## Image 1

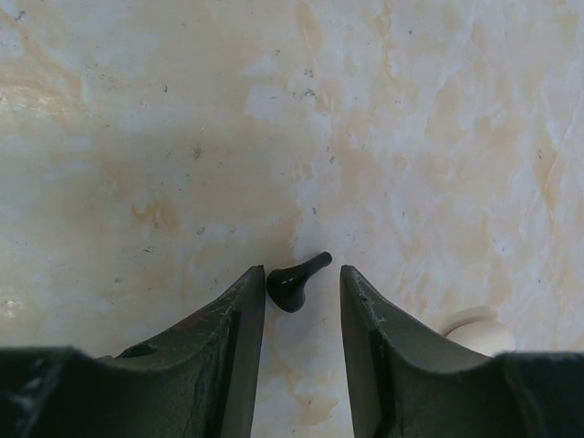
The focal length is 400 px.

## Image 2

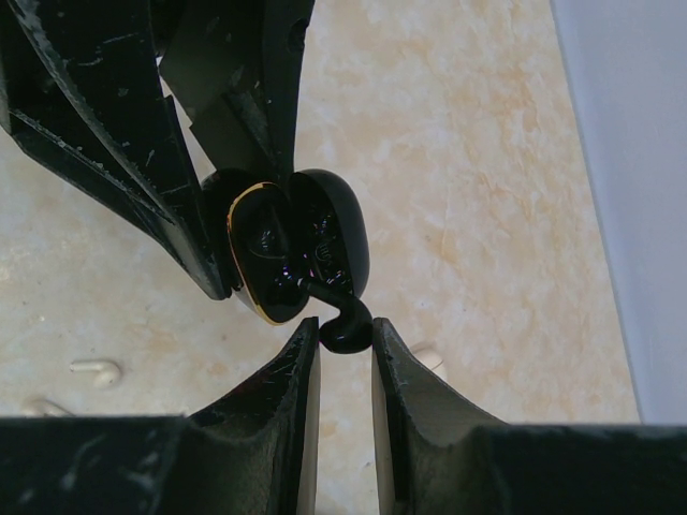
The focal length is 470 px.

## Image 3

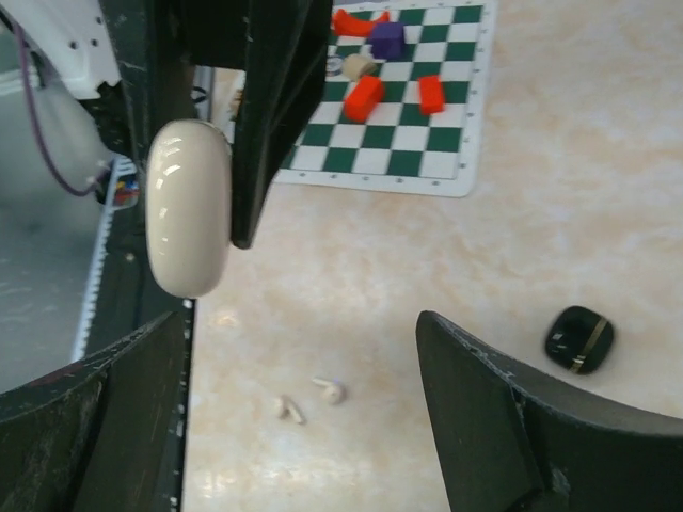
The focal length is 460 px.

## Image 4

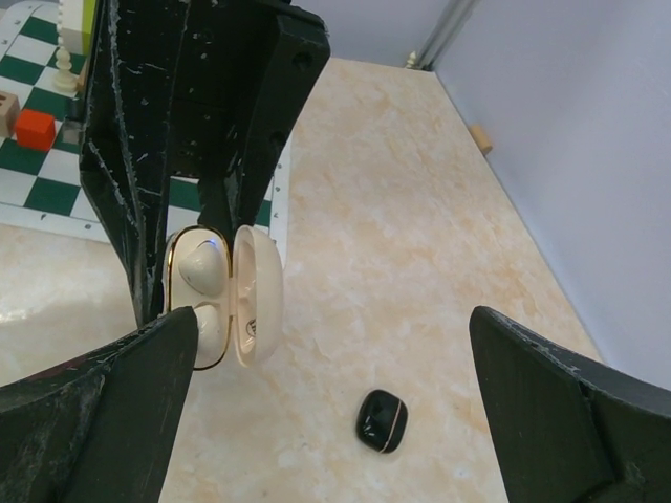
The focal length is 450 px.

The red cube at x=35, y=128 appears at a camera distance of 422 mm.
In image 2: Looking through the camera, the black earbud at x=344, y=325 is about 142 mm away.
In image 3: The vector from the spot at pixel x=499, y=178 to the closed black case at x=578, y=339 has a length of 187 mm.
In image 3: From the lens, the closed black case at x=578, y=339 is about 367 mm away.
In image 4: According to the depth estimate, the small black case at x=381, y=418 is 406 mm from the camera.
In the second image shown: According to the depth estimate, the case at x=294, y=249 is 141 mm from the camera.
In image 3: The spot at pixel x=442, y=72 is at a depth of 576 mm.
